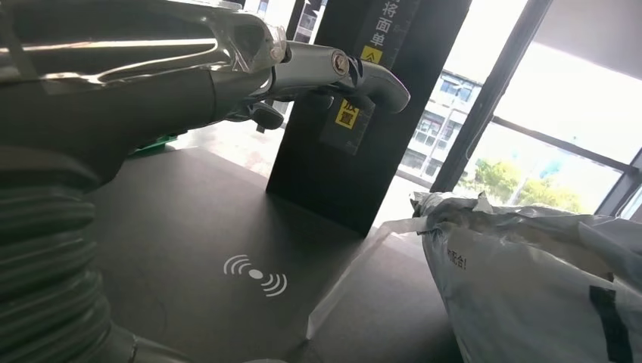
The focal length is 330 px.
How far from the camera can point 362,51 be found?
0.355 metres
